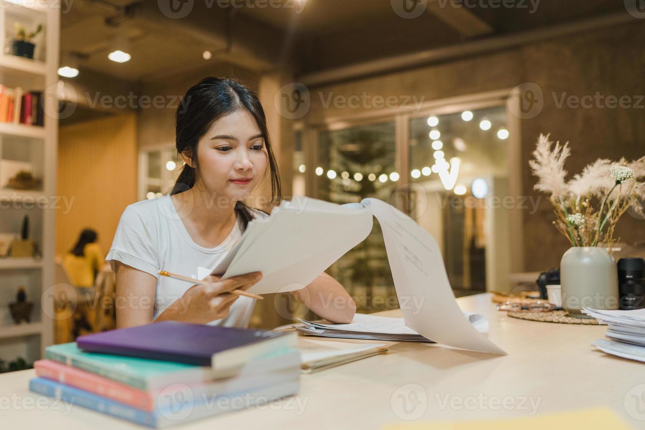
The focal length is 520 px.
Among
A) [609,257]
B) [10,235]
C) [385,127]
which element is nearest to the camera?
[609,257]

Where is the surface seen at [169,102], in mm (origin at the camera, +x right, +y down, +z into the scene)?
(-1959, -1448, 6707)

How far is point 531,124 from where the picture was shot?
13.8 ft

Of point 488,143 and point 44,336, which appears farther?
point 488,143

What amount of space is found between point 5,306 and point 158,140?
3945 millimetres

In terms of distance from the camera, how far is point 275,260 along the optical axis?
0.87 meters

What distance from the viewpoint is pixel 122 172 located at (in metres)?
6.95

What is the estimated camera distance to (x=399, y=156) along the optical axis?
16.4ft

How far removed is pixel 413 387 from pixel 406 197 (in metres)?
4.25

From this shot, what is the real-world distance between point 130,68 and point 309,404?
21.1 ft

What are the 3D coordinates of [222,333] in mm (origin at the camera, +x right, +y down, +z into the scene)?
(-133, 157, 695)

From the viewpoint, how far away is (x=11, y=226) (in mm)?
2947

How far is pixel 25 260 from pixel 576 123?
12.8 ft

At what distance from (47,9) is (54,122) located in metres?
0.64

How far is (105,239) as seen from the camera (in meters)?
6.90

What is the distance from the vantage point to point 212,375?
61 centimetres

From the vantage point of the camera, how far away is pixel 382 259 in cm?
525

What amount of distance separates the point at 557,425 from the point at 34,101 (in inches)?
123

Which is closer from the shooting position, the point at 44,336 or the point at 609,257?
the point at 609,257

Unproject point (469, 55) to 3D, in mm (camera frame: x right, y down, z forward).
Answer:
(1266, -1380, 4516)

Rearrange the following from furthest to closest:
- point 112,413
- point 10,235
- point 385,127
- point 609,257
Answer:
1. point 385,127
2. point 10,235
3. point 609,257
4. point 112,413

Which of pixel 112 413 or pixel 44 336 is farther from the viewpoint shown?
pixel 44 336

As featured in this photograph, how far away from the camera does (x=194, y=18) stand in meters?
4.40
